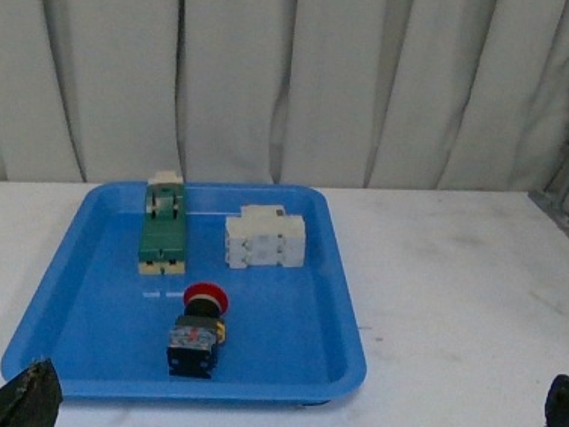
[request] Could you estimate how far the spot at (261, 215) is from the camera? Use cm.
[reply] About 61.8 centimetres from the camera.
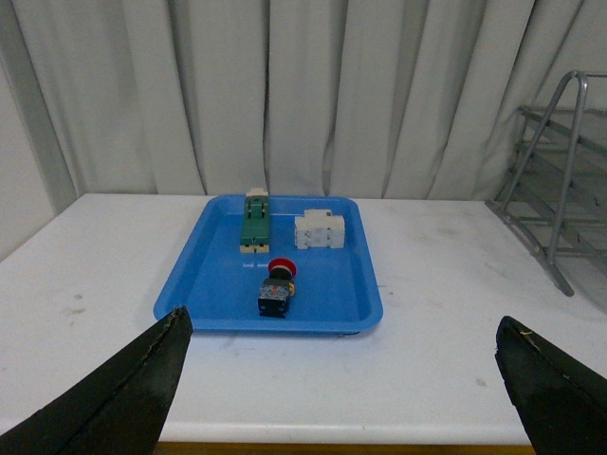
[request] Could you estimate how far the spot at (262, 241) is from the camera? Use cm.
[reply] About 58.0 centimetres from the camera.
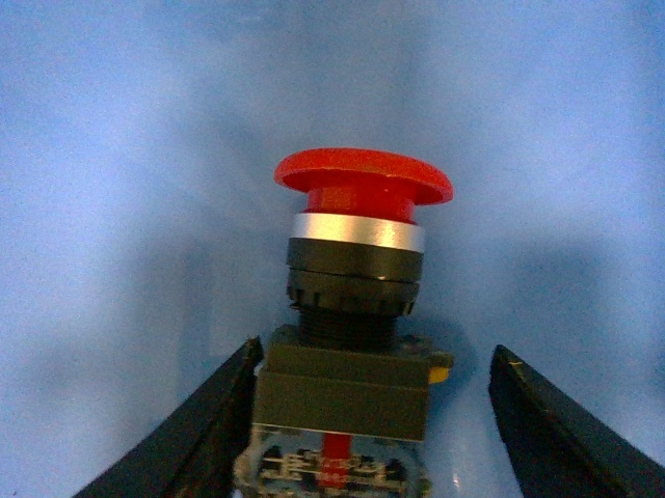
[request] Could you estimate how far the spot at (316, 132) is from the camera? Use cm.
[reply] About 11.7 centimetres from the camera.
